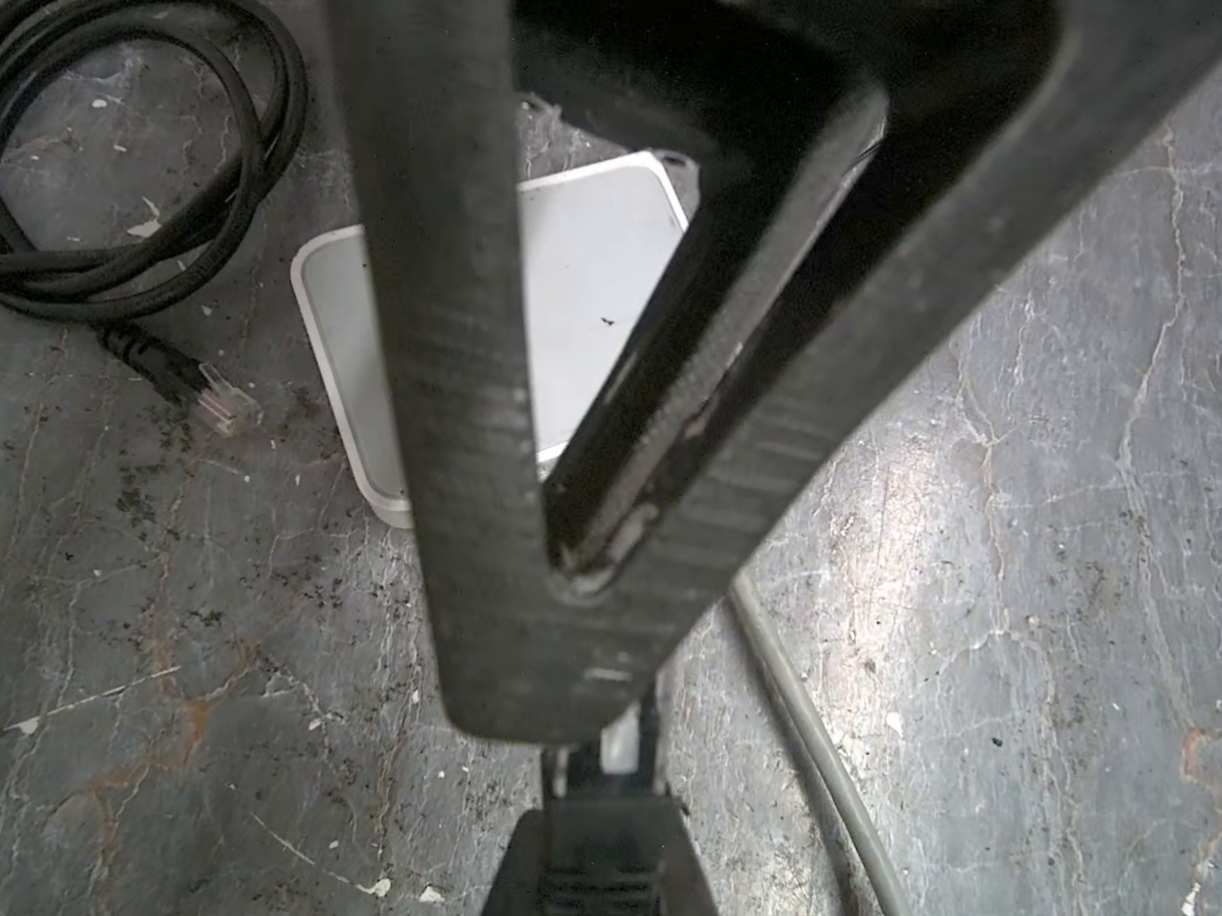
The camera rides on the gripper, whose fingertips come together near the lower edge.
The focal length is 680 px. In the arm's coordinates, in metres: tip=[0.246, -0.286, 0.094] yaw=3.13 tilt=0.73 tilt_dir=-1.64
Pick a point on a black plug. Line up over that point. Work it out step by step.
Black plug: at (596, 899)
Going straight down, the gripper lands at: (574, 770)
Offset right in the image: about 0.000 m
Offset up in the image: about 0.001 m
Image right, in the arm's axes = (cos(yaw), sin(yaw)) = (cos(3.13), sin(3.13)) = (-1.000, 0.012)
Image up, in the arm's axes = (-sin(yaw), cos(yaw)) = (-0.012, -1.000)
Move = offset right * image right + offset up * image up = 0.000 * (-1.000, 0.012) + 0.001 * (-0.012, -1.000) = (0.000, -0.001) m
New position = tip + move = (0.246, -0.286) + (0.000, -0.001) = (0.246, -0.287) m
Length of the move = sqrt(0.000^2 + (-0.001)^2) = 0.001 m
Lined up already (within 0.02 m)? 0.001 < 0.02, so yes
